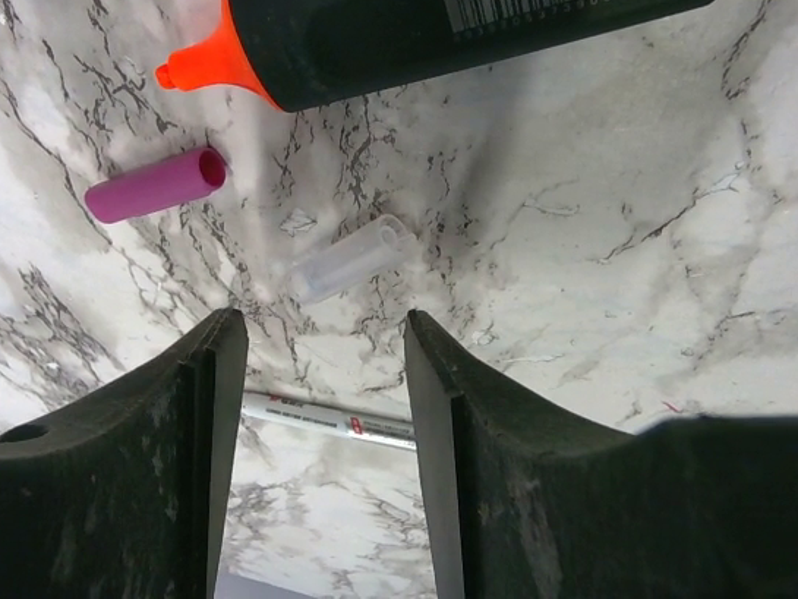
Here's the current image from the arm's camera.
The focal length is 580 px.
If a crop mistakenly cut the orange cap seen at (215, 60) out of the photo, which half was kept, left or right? right
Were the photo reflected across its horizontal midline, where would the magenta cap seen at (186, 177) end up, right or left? left
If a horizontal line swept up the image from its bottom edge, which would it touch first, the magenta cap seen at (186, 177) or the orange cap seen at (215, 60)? the magenta cap
